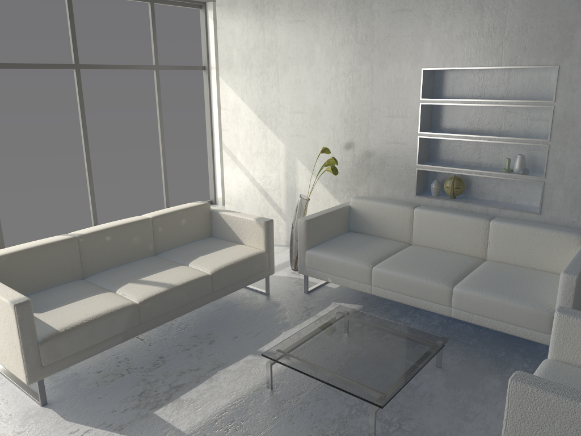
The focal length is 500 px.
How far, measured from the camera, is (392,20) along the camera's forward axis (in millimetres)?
3841

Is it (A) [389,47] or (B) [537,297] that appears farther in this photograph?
(A) [389,47]

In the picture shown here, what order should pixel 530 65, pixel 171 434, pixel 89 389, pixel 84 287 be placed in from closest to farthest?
pixel 171 434 < pixel 89 389 < pixel 84 287 < pixel 530 65

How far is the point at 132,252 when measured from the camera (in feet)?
11.6

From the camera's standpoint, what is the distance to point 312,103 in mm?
4471

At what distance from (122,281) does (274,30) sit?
8.78ft

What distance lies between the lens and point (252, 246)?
3.86m

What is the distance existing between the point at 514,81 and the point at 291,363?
255 centimetres

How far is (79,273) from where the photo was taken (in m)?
3.26

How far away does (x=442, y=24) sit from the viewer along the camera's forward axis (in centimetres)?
362

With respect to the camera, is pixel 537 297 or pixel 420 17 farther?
pixel 420 17

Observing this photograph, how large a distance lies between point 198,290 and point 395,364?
136cm

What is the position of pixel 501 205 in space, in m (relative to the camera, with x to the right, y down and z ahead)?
(1.56, -0.09, 3.73)

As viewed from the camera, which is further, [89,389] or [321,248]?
[321,248]

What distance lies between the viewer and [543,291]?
297 cm

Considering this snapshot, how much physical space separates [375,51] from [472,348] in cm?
234

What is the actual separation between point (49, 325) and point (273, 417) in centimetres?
126

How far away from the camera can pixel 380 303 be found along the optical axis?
372cm

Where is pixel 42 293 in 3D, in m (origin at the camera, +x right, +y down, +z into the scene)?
(-1.50, 0.45, 3.03)

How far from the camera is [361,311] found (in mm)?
3165

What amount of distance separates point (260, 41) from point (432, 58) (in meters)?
1.72

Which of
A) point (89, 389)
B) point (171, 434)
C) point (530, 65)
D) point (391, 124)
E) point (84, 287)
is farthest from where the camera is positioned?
point (391, 124)

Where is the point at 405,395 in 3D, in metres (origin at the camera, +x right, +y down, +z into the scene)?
(0.60, 0.93, 2.64)
